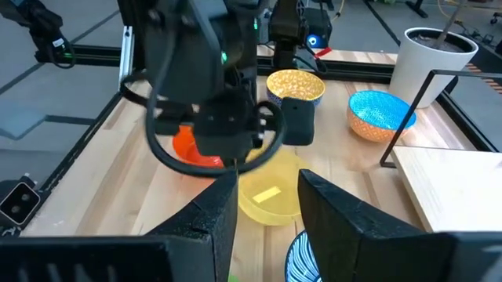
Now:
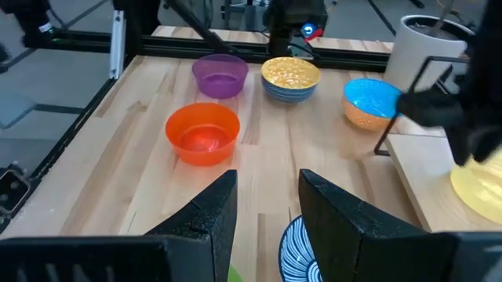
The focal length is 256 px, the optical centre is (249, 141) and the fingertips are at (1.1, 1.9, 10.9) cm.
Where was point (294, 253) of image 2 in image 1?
[301, 267]
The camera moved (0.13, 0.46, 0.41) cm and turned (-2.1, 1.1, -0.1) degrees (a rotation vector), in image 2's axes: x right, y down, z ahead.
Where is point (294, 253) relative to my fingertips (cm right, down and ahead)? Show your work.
Same point in image 1: (301, 267)
Lens distortion: small
Corrected for the turn = (301, 267) rotated by (2.1, -1.1, 0.1) degrees = (295, 255)
Disparity in y = 255 - 253 = 2 px, too small to triangulate
Depth ≈ 30.1 cm
Right of the camera = (x - centre x) · depth / focal length = (294 - 249) · 30.1 / 256 = 5.3 cm
Down from the camera = (y - centre y) · depth / focal length = (253 - 141) · 30.1 / 256 = 13.2 cm
Offset = (right, down, depth) - fingertips = (5.3, 13.2, 30.1) - (1.1, 1.9, 10.9) = (4.2, 11.3, 19.2) cm
Between the fingers? no
